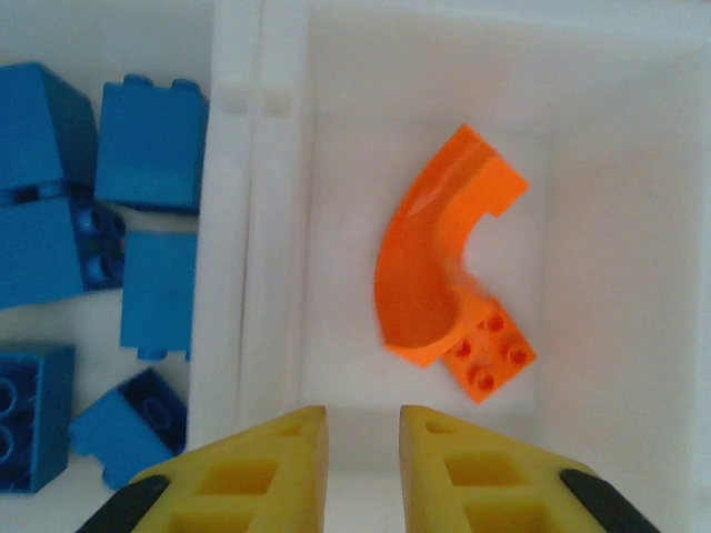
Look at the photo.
### What's the forward offset of the small flat orange-red studded brick at x=494, y=355 from the fingertips along the tool axis?
A) 15 centimeters B) 7 centimeters
B)

### To grab the small flat orange-red studded brick at x=494, y=355, do I steer left or right?
A) left B) right
B)

